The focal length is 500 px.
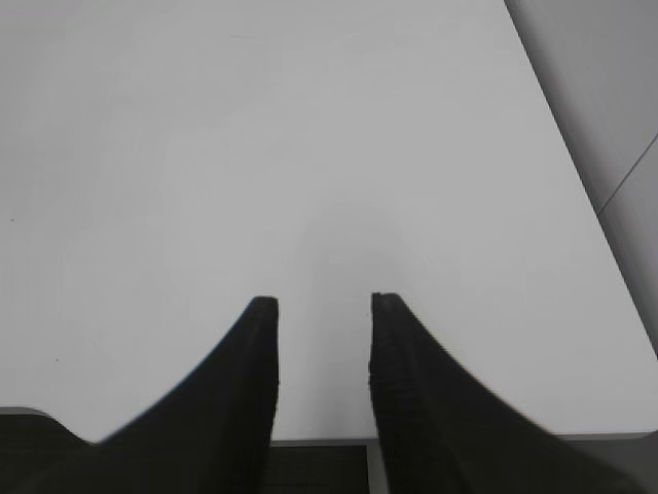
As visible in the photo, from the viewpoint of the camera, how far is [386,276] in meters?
0.403

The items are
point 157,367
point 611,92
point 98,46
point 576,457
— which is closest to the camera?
point 576,457

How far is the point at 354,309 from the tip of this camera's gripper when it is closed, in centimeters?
26.7

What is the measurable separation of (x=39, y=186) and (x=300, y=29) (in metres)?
0.328

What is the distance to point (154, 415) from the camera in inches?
2.86

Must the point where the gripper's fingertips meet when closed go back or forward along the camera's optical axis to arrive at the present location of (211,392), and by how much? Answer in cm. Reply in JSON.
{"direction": "back", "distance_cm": 4.2}

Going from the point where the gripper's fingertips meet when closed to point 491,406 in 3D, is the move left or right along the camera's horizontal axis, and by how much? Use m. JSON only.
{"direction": "right", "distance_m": 0.025}

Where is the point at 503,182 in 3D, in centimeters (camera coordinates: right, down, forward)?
(15.9, -4.2, 46.8)

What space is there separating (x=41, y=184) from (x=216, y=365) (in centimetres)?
42.5

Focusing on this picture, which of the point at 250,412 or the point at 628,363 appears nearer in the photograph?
the point at 250,412

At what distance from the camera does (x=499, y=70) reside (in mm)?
564

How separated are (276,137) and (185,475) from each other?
1.464 ft

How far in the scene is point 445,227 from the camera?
434 mm

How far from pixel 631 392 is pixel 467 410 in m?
0.355

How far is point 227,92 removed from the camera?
52.0 centimetres

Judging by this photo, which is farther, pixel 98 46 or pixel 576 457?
pixel 98 46

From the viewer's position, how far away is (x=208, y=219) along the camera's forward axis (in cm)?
42.7

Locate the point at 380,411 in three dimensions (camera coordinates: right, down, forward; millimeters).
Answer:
(11, 39, 108)

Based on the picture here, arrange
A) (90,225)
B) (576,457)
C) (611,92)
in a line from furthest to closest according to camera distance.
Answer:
(611,92) → (90,225) → (576,457)

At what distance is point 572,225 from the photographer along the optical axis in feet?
1.453

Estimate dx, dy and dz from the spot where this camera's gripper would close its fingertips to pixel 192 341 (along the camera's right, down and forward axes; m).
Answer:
(-0.098, 0.056, 0.243)

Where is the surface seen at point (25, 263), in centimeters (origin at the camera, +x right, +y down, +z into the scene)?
(-23.7, 2.8, 39.3)

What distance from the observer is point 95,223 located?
418 millimetres

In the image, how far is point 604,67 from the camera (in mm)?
495

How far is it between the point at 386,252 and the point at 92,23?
1.423ft

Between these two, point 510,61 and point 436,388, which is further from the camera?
point 510,61

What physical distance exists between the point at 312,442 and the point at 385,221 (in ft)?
0.616
